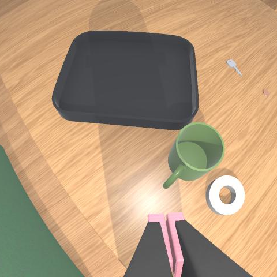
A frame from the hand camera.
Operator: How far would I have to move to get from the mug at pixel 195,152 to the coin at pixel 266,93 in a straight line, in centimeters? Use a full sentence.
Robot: A string stretched from the mug at pixel 195,152 to the coin at pixel 266,93 would measure 24.4 cm.
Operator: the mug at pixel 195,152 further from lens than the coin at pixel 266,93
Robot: nope
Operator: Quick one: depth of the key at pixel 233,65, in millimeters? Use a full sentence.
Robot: Along the camera's viewing axis, the key at pixel 233,65 is 435 mm out.
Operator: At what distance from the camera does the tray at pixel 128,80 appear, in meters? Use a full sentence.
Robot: Along the camera's viewing axis, the tray at pixel 128,80 is 0.411 m out.
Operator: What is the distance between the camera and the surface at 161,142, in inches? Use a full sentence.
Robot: The estimated depth of the surface at 161,142 from the camera is 14.4 in.
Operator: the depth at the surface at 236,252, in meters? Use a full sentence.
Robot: The depth of the surface at 236,252 is 0.292 m.
